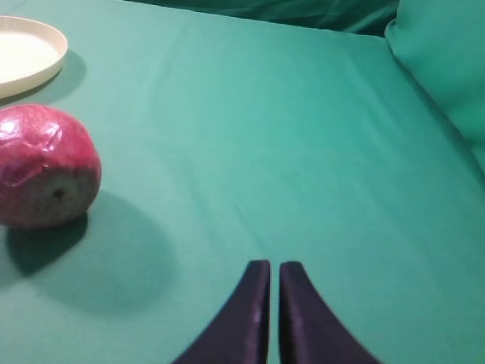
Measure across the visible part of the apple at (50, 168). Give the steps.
Physical span ≈ 7.3 cm
Opposite edges: (50, 107), (50, 226)
Apparent span = 226 - 107 = 119 px
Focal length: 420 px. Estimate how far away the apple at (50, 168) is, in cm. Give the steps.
Depth = focal length * physical span / apparent span = 420 * 7.3 / 119 = 25.8 cm
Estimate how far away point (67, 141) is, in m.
0.25
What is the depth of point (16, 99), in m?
0.39
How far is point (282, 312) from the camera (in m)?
0.10
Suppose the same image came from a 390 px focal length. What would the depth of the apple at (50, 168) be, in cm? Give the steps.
Depth = focal length * physical span / apparent span = 390 * 7.3 / 119 = 23.9 cm
